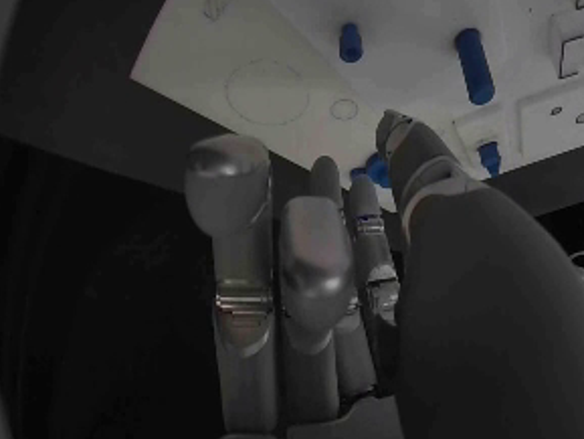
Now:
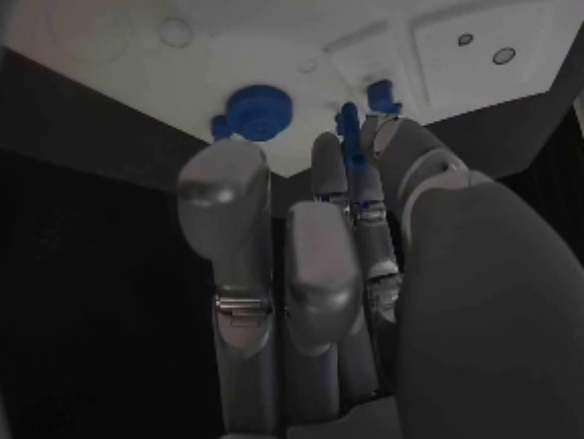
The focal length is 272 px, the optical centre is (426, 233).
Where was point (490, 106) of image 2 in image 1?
[568, 151]
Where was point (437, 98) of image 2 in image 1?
[528, 150]
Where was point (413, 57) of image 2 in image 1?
[516, 125]
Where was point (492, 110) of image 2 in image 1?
[570, 154]
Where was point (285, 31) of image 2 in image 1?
[428, 111]
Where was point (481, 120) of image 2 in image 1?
[561, 162]
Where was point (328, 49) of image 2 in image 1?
[456, 122]
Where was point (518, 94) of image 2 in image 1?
out of view
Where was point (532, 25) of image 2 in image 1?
out of view
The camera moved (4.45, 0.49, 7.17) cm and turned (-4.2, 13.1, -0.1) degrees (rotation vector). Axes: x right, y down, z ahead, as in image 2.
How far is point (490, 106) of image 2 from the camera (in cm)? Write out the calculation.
In image 1: (568, 151)
Lens distortion: too large to triangulate
Depth by eye ≈ 33.3 cm
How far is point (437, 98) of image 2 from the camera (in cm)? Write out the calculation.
In image 1: (528, 150)
Lens distortion: too large to triangulate
Depth by eye ≈ 28.1 cm
